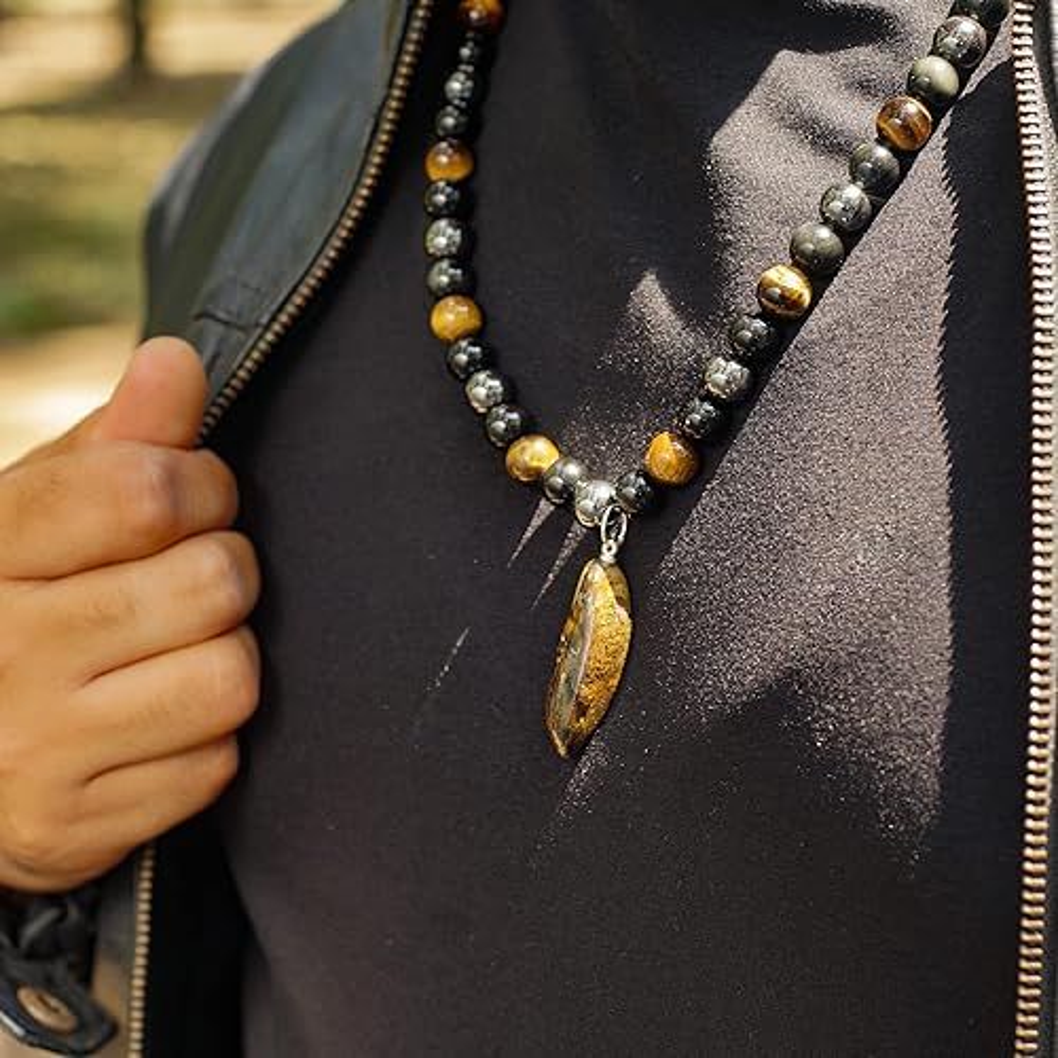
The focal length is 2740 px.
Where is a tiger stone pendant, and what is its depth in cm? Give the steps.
Location: (591, 644)
Opposite edges: (566, 756), (621, 511)
Size in pixels = sqrt((621 - 566)^2 + (756 - 511)^2) = 251 px
Actual size ≈ 4.7 cm
Distance = focal length * actual size / size in pixels = 2740 * 4.7 / 251 = 51.3 cm
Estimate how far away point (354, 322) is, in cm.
57.9
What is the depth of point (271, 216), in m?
0.61
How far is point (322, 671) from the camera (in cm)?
56.3
